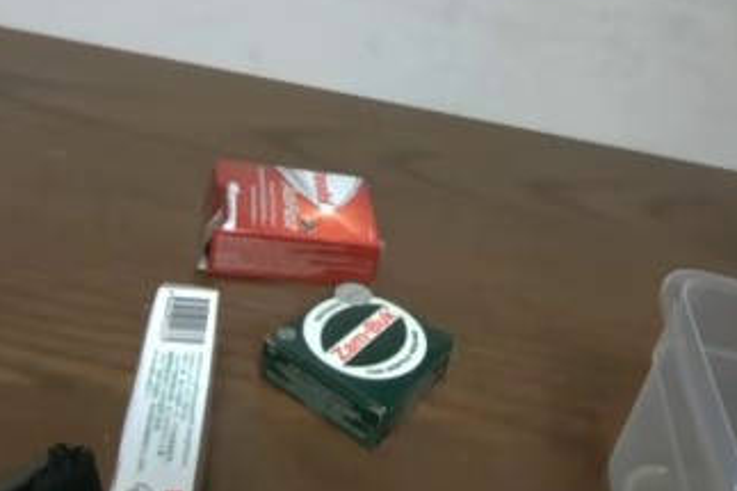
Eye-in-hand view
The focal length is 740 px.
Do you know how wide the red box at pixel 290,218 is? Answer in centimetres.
8.7 centimetres.
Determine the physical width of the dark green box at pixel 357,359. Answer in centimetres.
6.4 centimetres.
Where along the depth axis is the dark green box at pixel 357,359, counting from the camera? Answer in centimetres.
32.0 centimetres.
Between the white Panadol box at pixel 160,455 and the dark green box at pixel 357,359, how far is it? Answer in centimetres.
10.7 centimetres.
